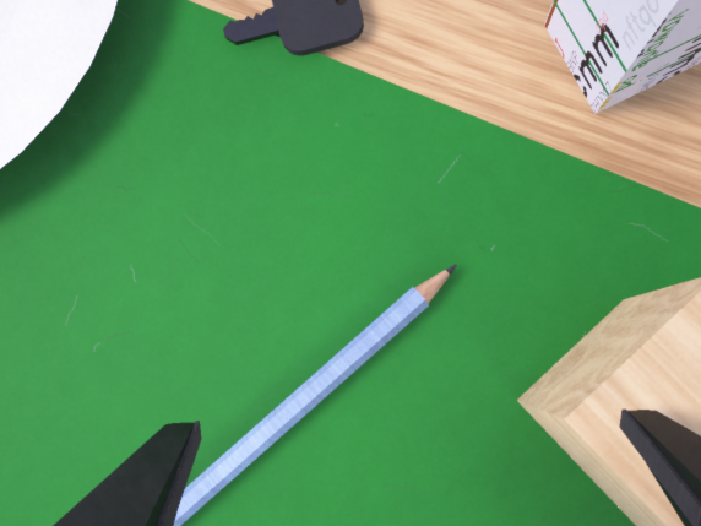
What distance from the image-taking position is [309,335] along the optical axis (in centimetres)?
19.7

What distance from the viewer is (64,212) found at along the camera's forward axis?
0.695 feet

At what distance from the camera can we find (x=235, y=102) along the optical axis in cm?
21.2

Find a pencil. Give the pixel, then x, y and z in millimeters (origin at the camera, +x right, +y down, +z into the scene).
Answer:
(308, 396), at (-12, 40, 188)

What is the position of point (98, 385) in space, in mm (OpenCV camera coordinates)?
(-80, 39, 202)

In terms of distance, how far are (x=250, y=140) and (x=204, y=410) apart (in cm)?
8.8

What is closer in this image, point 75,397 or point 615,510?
point 615,510

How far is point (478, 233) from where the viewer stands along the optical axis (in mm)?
197

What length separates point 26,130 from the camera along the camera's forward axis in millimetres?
200

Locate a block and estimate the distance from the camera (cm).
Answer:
[653,370], 12.8 cm

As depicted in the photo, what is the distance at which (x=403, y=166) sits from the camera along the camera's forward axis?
203 millimetres

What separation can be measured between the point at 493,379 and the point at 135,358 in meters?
0.11

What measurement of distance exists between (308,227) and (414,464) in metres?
0.08

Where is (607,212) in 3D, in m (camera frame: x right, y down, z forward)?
(0.078, -0.015, 0.194)

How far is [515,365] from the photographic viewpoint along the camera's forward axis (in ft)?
0.62

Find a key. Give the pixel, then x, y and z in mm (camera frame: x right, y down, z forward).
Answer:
[304, 17], at (-15, -80, 210)

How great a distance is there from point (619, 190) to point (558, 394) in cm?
7.6

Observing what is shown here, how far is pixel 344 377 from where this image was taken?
0.19 metres
